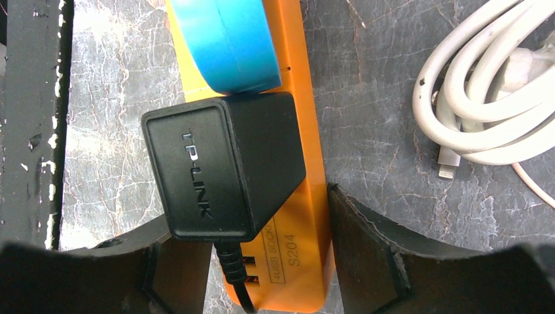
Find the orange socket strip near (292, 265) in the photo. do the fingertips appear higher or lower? Higher
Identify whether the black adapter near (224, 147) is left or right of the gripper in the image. Left
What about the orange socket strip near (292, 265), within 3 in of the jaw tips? Yes
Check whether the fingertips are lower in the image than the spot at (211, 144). Yes
